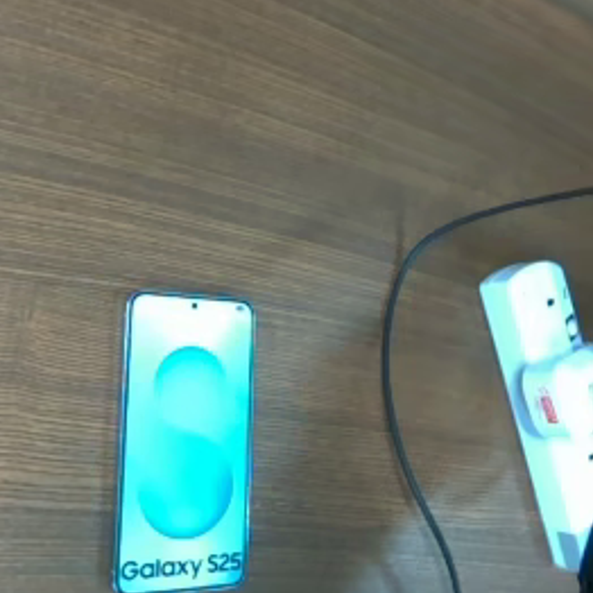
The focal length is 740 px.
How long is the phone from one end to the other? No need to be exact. 0.15 m
